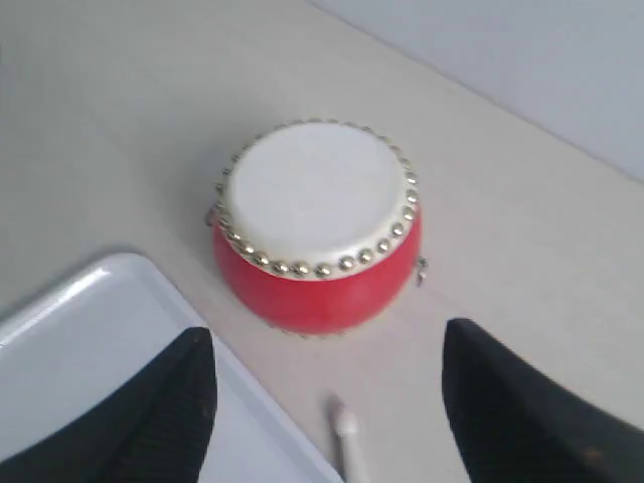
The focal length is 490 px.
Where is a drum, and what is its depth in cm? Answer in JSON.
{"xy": [314, 216], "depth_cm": 27.4}
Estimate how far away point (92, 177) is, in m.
0.44
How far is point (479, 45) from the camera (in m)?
0.46
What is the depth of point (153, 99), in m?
0.49
